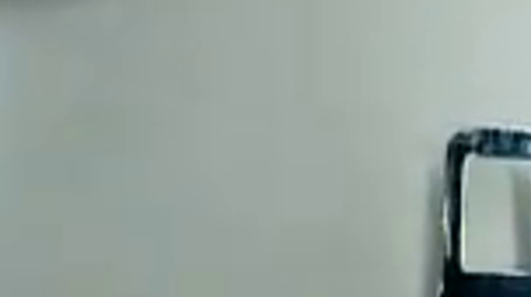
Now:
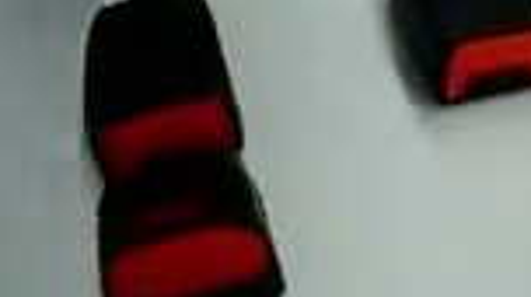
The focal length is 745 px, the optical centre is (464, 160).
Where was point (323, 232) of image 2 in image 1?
out of view
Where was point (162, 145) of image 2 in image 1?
out of view
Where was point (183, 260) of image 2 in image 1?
out of view
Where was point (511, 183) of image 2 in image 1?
out of view
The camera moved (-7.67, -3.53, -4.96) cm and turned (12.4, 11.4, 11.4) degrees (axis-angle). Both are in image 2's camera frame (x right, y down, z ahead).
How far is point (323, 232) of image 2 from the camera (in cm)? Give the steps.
Same point in image 1: out of view, so can't triangulate
Depth ≈ 23.2 cm
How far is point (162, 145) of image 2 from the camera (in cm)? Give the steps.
Same point in image 1: out of view, so can't triangulate
Depth ≈ 21.8 cm
